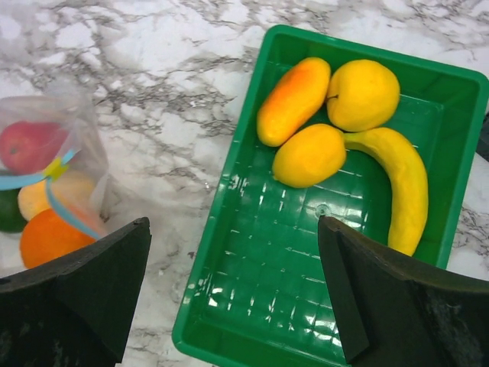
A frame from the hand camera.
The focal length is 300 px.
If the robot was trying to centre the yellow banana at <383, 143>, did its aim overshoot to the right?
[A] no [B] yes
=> A
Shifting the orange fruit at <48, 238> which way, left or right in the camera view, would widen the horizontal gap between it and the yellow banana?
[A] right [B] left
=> B
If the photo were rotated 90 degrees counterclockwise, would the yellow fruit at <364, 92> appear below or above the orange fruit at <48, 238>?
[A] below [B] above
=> B
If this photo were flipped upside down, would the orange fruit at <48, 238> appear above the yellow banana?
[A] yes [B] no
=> A
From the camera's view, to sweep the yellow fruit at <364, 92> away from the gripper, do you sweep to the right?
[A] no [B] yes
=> B
